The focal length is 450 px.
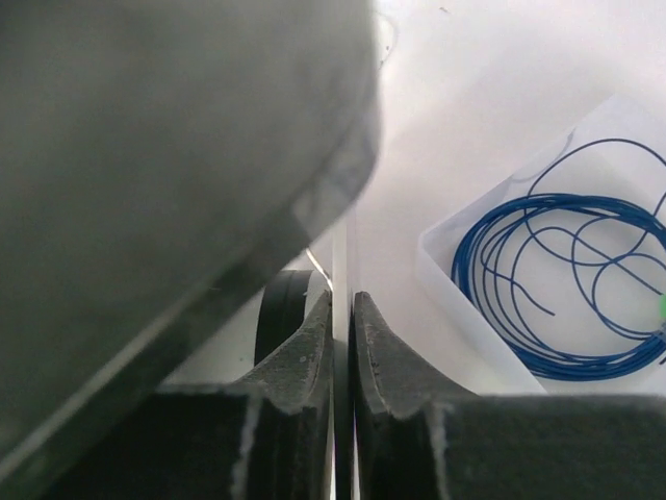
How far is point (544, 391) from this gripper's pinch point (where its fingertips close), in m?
0.184

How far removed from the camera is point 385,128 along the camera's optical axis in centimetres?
35.2

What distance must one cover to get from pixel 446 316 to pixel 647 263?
5.35 inches

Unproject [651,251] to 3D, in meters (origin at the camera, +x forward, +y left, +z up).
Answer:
(0.286, -0.211, -0.001)

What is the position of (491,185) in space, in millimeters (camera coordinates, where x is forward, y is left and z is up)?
(324, -116, 47)

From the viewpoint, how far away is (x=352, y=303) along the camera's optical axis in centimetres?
12.8

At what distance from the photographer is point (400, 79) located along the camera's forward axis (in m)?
0.369

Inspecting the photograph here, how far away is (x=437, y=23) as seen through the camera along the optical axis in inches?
15.21

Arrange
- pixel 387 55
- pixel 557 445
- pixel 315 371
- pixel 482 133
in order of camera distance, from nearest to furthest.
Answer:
1. pixel 557 445
2. pixel 315 371
3. pixel 482 133
4. pixel 387 55

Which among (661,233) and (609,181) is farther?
(609,181)

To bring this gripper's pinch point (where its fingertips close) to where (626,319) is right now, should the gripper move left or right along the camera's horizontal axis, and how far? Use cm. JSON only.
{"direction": "right", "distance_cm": 18.1}

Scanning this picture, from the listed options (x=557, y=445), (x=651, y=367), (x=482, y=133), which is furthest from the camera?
(x=482, y=133)

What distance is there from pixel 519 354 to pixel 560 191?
4.84 inches

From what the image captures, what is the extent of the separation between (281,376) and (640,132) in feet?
1.172

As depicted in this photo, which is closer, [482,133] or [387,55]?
[482,133]

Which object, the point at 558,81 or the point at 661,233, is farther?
the point at 558,81

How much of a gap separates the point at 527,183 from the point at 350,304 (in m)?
0.244

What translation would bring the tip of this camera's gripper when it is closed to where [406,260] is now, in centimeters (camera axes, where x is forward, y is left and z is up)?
(16.2, -4.7, 0.9)

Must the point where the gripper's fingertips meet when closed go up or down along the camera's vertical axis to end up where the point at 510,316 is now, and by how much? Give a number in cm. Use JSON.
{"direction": "down", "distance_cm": 2.6}

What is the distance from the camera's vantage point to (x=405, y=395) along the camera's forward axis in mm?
71

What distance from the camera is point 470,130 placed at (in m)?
0.342

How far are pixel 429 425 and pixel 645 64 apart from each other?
42.7 cm

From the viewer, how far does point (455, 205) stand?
1.056ft

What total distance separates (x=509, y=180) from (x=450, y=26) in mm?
159

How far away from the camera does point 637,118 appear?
328 millimetres

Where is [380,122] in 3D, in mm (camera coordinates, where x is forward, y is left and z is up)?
(354, -38, 101)

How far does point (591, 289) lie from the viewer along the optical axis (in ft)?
0.932
